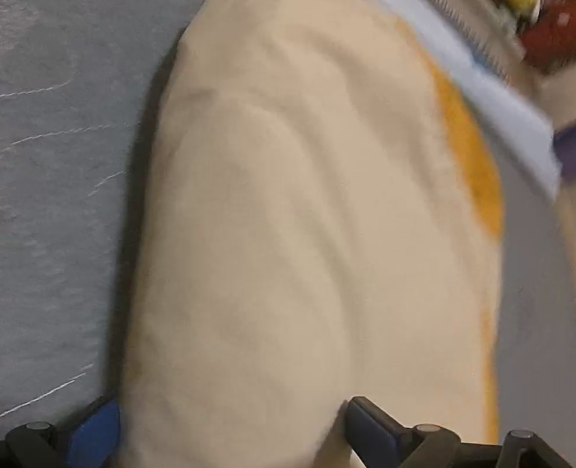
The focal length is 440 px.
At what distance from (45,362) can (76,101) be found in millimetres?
130

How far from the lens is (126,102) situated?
211mm

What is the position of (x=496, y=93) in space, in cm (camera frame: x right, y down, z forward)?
(50.1, -34.8, 91.6)

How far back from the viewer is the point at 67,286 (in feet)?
0.515

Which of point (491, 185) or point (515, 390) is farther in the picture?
point (515, 390)

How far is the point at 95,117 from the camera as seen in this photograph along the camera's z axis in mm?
197

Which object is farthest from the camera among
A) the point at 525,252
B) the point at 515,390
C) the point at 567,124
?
the point at 567,124

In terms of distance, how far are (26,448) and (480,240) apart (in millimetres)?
279

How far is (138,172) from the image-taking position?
0.646 ft

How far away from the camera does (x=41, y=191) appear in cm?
16.7

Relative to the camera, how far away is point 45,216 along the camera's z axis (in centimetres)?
16.4

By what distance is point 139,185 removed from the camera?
19.5 centimetres

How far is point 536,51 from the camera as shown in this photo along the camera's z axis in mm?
1329

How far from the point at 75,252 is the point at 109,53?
0.406ft

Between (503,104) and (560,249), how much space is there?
39.0 centimetres

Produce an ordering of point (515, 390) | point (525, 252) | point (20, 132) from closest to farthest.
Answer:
point (20, 132)
point (515, 390)
point (525, 252)

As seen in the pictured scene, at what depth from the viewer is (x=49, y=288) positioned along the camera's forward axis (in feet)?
0.500

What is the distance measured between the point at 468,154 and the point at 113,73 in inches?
9.48

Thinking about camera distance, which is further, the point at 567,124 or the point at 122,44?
the point at 567,124

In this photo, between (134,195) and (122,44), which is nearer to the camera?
(134,195)

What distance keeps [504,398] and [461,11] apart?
132.8 centimetres

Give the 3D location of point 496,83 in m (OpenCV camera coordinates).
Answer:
(0.524, -0.389, 0.952)

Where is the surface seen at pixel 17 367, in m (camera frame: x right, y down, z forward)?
(-0.100, 0.047, 0.132)
